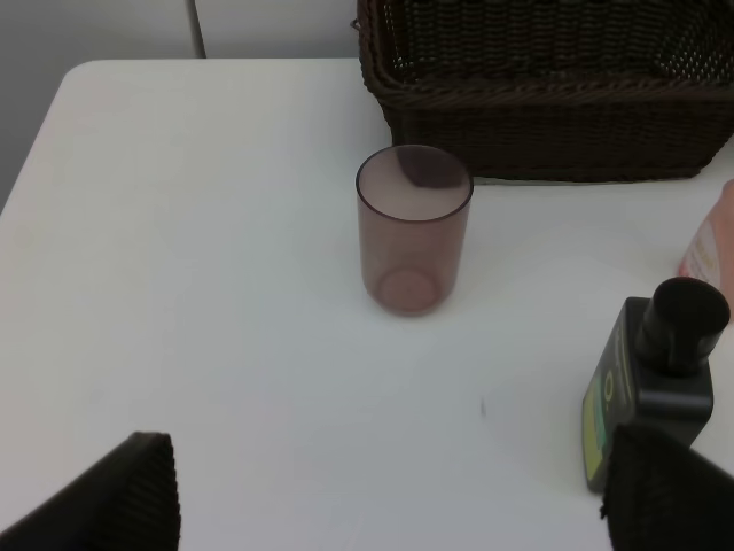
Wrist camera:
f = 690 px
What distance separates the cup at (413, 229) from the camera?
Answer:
Approx. 39.5 centimeters
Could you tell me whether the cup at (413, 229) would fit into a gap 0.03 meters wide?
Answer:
No
